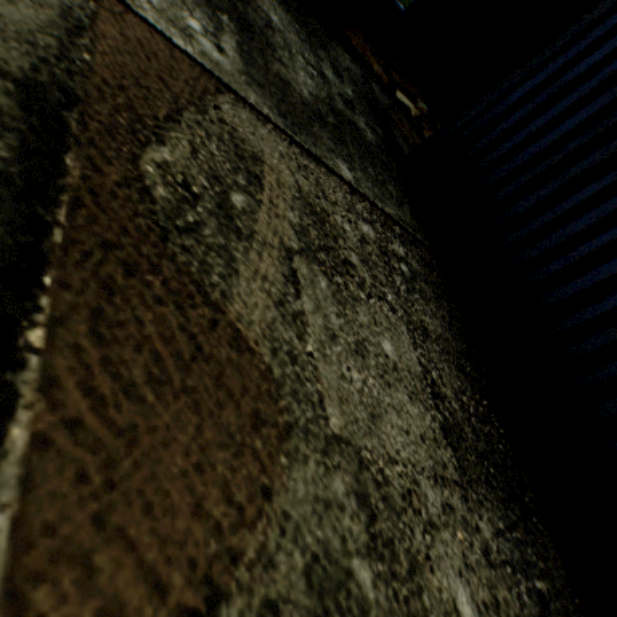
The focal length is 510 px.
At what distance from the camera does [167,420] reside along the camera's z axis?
1.89m

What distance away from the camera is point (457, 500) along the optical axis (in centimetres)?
331

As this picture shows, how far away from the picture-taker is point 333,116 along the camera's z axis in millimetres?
5895

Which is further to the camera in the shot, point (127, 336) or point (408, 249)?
point (408, 249)

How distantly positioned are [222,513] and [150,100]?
2429 millimetres

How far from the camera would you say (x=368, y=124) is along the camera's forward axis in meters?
6.95

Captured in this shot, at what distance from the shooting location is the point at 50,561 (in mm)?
1318

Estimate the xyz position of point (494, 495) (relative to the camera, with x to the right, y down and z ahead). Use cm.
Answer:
(131, 135, 376)

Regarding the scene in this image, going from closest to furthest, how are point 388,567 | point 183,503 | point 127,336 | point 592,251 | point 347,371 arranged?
point 183,503, point 127,336, point 388,567, point 347,371, point 592,251

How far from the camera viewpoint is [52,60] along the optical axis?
255 cm

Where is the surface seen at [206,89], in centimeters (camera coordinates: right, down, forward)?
(-75, -157, 376)

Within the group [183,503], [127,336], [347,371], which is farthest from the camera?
[347,371]

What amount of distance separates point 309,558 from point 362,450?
817mm

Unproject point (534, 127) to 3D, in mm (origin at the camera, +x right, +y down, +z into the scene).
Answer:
(2490, -2003, 6216)

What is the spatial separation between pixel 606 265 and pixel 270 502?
427cm

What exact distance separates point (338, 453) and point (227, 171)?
6.24ft

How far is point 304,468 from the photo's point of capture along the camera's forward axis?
2.35 m

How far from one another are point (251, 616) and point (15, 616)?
810mm

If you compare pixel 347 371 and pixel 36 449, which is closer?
pixel 36 449

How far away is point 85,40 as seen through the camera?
2.89 m

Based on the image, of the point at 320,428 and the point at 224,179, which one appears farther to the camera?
the point at 224,179

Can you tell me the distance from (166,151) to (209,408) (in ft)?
5.20

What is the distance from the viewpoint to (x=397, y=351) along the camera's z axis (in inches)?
151
